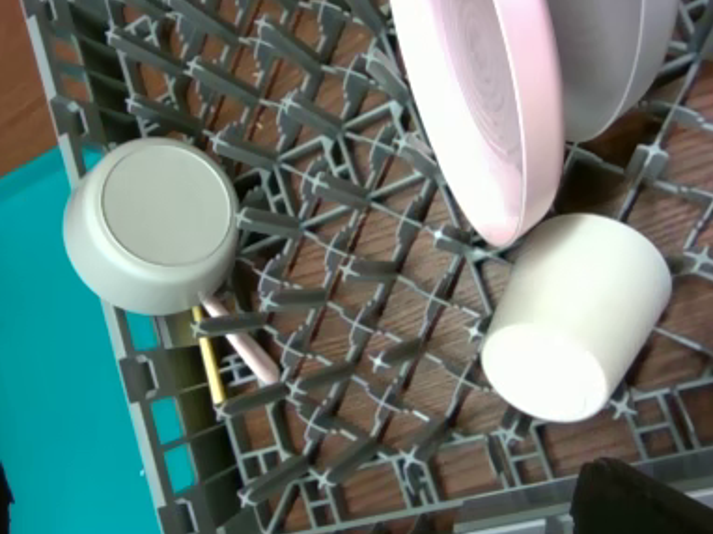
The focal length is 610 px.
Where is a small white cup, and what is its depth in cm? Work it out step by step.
Position in the image: (587, 295)
Opposite edges: (526, 411), (621, 222)
Span in the image = sqrt((621 - 526)^2 + (411 - 222)^2) = 212 px
Physical span ≈ 10.2 cm
Distance from the camera = focal length * physical span / span in the image = 610 * 10.2 / 212 = 29.3 cm
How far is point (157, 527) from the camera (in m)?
0.493
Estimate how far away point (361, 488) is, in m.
0.416
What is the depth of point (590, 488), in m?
0.091
